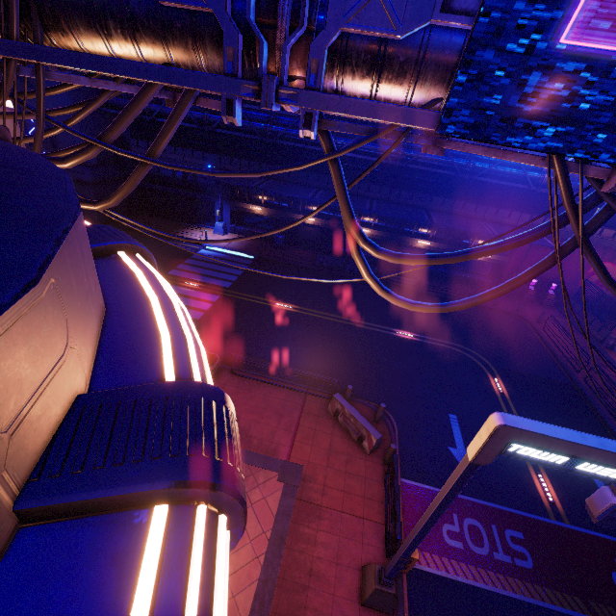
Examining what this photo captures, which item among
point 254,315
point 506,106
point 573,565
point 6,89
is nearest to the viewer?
point 506,106

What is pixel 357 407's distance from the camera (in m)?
13.8

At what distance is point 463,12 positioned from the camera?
334cm

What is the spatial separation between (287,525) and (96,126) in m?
31.3

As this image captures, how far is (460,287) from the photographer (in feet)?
87.8

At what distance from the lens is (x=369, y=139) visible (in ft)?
14.8

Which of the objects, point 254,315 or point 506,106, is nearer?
point 506,106

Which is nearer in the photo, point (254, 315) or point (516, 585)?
point (516, 585)

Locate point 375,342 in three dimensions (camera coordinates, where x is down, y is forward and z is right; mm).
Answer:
(2051, 18484, 4072)

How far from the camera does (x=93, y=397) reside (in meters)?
1.35

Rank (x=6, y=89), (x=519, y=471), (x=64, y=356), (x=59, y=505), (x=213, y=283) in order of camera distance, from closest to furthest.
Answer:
1. (x=59, y=505)
2. (x=64, y=356)
3. (x=6, y=89)
4. (x=519, y=471)
5. (x=213, y=283)

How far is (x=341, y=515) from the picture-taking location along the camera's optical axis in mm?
9938

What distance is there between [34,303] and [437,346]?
799 inches

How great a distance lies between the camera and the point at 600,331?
2214 cm

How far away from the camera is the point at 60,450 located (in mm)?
1140

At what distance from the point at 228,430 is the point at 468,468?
5.31 m

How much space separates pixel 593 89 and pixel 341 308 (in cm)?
1821

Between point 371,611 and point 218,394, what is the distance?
33.3 feet

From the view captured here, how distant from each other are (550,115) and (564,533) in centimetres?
1380

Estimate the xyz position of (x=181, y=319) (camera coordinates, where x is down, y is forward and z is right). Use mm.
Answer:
(76, 2107, -866)

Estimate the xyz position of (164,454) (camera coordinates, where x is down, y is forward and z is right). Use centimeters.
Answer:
(57, 119, -55)

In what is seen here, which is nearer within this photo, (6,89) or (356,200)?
(6,89)

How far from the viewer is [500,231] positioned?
21.9 metres
